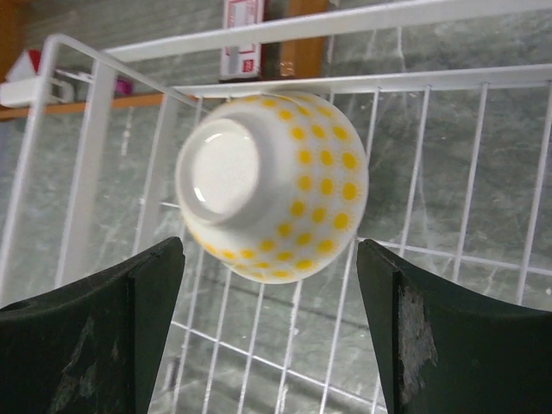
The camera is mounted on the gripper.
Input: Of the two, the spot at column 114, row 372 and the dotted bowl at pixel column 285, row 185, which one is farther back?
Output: dotted bowl at pixel column 285, row 185
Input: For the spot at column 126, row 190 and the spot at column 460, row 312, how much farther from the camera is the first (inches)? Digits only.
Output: 11.4
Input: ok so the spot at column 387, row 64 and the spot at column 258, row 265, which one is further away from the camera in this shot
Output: spot at column 387, row 64
